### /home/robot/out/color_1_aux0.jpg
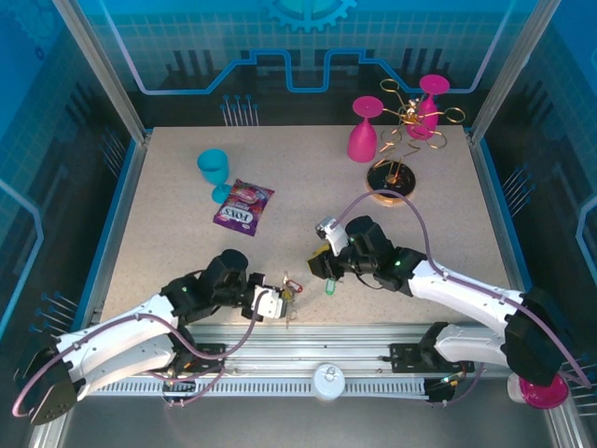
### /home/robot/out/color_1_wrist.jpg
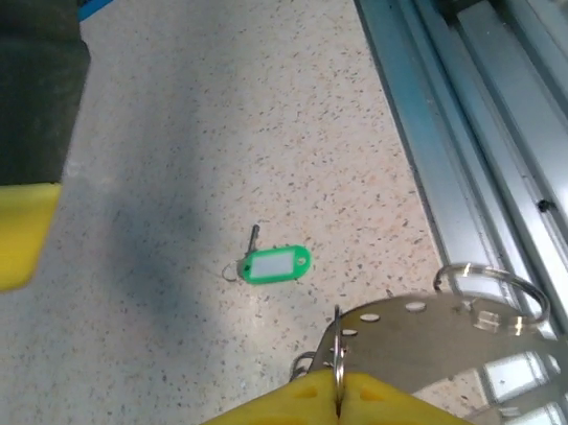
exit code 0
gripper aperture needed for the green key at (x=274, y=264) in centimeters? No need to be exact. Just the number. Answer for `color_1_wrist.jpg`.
2
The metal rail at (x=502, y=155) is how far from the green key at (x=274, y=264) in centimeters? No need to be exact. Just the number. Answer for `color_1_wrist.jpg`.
15
